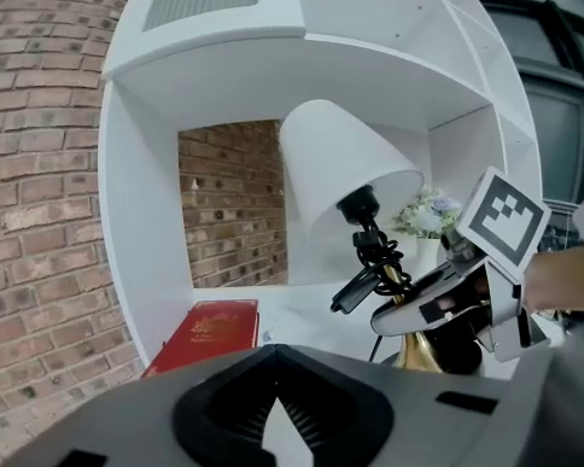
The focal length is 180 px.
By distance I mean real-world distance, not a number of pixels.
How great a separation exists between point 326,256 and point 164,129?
2.687 ft

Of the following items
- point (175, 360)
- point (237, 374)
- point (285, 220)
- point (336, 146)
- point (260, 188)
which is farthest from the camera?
point (285, 220)

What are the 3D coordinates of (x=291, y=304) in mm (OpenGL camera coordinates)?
(0, -186, -453)

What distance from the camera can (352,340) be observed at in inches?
13.16

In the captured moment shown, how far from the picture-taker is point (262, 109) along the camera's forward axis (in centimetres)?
36.3

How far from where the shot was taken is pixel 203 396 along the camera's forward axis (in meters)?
0.044

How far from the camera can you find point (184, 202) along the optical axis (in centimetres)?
51.3

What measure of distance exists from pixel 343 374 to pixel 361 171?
0.149 metres

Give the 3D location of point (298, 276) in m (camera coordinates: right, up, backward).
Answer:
(0.040, -0.246, -1.013)

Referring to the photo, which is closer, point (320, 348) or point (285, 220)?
point (320, 348)

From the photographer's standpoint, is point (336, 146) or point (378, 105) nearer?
point (336, 146)

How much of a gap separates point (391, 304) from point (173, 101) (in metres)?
0.479

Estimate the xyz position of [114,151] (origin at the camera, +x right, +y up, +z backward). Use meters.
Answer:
(-0.251, 0.127, -0.183)

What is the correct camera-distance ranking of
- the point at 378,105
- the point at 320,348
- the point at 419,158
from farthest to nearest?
the point at 419,158, the point at 378,105, the point at 320,348

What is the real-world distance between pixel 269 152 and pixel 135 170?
0.722 metres

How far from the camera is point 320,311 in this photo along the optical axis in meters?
0.452

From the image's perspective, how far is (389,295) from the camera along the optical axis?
0.584 feet

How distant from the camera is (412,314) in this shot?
140 millimetres

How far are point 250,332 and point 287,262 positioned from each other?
0.737m

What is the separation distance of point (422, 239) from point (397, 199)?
246 millimetres

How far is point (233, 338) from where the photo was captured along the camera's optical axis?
285mm

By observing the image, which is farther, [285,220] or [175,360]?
[285,220]

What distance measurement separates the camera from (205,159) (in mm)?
575
